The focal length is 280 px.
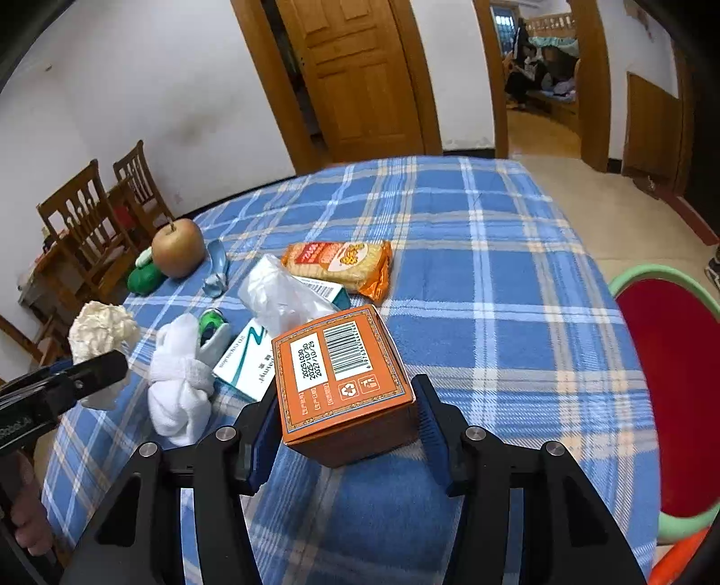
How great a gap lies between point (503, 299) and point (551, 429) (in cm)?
8.7

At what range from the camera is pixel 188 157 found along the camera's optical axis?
1.61 meters

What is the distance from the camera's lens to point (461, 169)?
28.2 cm

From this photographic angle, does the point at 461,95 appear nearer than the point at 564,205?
No

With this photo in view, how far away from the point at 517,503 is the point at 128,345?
0.757ft

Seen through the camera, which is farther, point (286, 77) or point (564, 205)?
point (286, 77)

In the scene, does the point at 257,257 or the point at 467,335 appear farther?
the point at 257,257

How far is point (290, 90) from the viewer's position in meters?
1.39

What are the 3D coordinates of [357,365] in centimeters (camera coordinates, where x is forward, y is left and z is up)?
(8.9, -0.1, -1.8)

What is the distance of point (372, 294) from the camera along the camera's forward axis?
17.5cm

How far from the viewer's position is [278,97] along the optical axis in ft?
4.32

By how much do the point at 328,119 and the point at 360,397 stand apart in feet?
7.28

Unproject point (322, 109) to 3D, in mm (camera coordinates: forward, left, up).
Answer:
(1695, 234, 1493)

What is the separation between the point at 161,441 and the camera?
0.474 ft

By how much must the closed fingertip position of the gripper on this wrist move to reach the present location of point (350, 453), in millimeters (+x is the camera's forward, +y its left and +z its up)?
(-28, 3, -21)

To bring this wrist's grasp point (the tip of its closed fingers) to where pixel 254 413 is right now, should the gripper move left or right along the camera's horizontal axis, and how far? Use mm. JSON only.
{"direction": "left", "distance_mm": 35}

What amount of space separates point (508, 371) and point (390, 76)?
193.9cm

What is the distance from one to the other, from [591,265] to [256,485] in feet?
0.79

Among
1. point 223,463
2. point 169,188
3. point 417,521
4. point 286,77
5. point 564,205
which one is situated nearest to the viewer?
point 223,463

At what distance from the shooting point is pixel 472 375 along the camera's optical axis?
0.435 feet

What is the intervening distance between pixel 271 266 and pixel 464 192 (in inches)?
8.08

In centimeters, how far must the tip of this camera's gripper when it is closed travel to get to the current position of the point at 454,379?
5.1

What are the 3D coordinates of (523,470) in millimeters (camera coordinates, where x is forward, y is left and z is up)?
(60, -50, -47)

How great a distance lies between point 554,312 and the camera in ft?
0.46

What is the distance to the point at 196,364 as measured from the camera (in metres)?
0.15

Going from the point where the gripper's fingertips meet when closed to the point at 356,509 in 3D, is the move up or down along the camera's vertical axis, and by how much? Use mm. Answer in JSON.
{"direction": "down", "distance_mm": 54}

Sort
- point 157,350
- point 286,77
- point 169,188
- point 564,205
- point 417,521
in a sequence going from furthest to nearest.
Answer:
1. point 169,188
2. point 286,77
3. point 564,205
4. point 157,350
5. point 417,521
